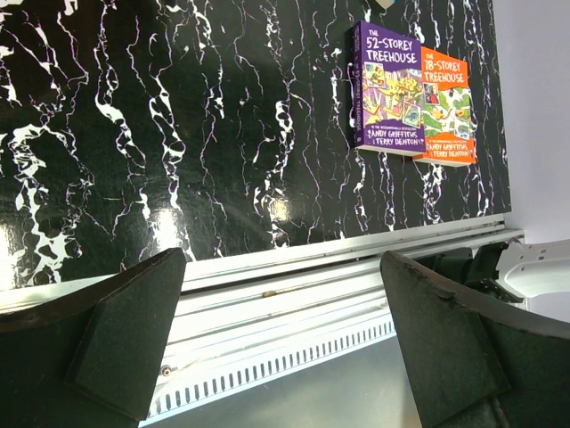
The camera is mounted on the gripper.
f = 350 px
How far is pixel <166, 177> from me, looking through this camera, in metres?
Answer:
0.403 m
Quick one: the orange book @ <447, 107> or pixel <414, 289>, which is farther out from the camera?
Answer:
The orange book @ <447, 107>
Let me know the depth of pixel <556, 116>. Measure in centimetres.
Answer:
69.5 cm
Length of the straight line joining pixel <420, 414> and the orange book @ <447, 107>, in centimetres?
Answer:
62.9 cm
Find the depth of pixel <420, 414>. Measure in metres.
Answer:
0.110 m
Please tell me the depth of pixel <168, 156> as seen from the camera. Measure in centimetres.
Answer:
40.4 cm
